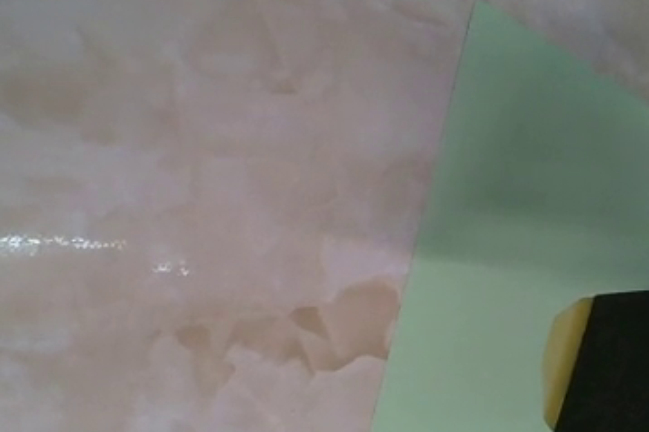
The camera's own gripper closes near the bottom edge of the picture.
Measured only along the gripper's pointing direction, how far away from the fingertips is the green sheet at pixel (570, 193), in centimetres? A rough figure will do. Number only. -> 18
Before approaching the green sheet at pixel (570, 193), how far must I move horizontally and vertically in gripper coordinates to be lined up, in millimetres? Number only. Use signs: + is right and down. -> 96, 60
